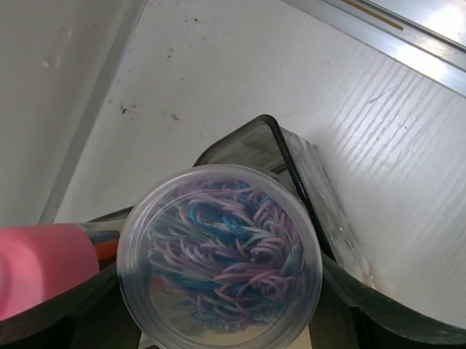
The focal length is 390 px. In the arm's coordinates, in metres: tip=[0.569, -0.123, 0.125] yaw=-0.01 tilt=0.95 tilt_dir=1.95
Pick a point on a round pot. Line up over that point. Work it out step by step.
Round pot: at (218, 261)
Where the gripper would land: (225, 256)
Error right in the image ≈ 0.015 m
Error up in the image ≈ 0.003 m
Image right, in the arm's axes = (cos(yaw), sin(yaw)) = (cos(-0.01), sin(-0.01)) = (1.000, -0.010)
Image up, in the arm's axes = (-sin(yaw), cos(yaw)) = (0.010, 1.000)
Move = error right · image right + error up · image up = 0.015 · (1.000, -0.010) + 0.003 · (0.010, 1.000) = (0.015, 0.003) m
Target = tip + move = (0.569, -0.123) + (0.015, 0.003) = (0.584, -0.120) m
Distance to move = √(0.015² + 0.003²) = 0.015 m
Already lined up (within 0.02 m)? 0.015 < 0.02, so yes
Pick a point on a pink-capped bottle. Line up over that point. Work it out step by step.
Pink-capped bottle: at (31, 266)
Where the gripper would land: (225, 256)
Error right in the image ≈ -0.061 m
Error up in the image ≈ -0.003 m
Image right, in the arm's axes = (cos(yaw), sin(yaw)) = (cos(-0.01), sin(-0.01)) = (1.000, -0.010)
Image up, in the arm's axes = (-sin(yaw), cos(yaw)) = (0.010, 1.000)
Move = error right · image right + error up · image up = -0.061 · (1.000, -0.010) + (-0.003) · (0.010, 1.000) = (-0.061, -0.002) m
Target = tip + move = (0.569, -0.123) + (-0.061, -0.002) = (0.508, -0.125) m
Distance to move = √((-0.061)² + (-0.002)²) = 0.061 m
Already lined up (within 0.02 m)? 0.061 ≥ 0.02, so no
